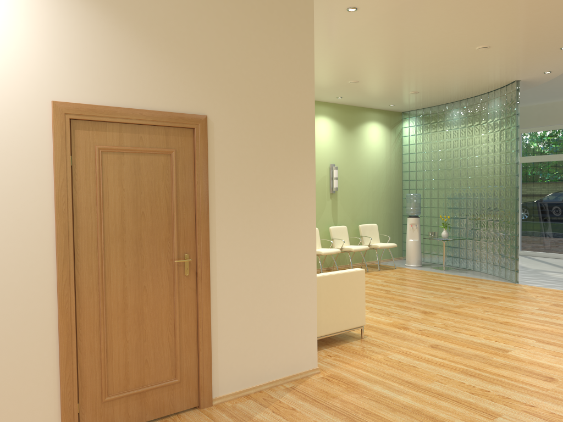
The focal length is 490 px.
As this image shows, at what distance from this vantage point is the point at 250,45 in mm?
3730

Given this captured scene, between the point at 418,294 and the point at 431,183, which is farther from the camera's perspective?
the point at 431,183

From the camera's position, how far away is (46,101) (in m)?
2.88

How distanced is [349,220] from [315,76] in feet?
11.7

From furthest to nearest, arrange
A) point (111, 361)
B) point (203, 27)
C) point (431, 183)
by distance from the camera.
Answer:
point (431, 183)
point (203, 27)
point (111, 361)

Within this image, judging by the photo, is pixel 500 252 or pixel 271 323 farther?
pixel 500 252

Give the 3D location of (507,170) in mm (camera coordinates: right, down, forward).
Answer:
(3882, -703, 8366)

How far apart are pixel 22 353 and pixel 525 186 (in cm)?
1144

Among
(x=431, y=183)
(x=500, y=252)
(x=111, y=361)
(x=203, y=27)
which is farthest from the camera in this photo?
(x=431, y=183)

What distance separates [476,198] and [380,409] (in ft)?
22.2

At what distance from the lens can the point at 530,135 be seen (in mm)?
11418

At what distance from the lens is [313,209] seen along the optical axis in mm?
4143

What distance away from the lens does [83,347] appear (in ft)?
9.99

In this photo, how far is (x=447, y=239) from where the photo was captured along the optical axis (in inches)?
370

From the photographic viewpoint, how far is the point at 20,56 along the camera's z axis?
2.79 meters

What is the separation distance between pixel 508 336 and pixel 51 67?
4.93 meters

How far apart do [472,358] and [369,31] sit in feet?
11.8

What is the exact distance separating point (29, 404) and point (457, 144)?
8.91 meters

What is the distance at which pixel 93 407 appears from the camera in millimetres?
3090

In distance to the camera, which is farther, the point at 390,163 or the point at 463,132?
the point at 390,163

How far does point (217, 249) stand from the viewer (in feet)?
11.8

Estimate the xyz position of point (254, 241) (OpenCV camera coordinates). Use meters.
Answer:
(-0.21, 0.24, 3.79)

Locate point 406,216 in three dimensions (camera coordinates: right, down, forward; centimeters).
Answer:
(283, 12, 1105)
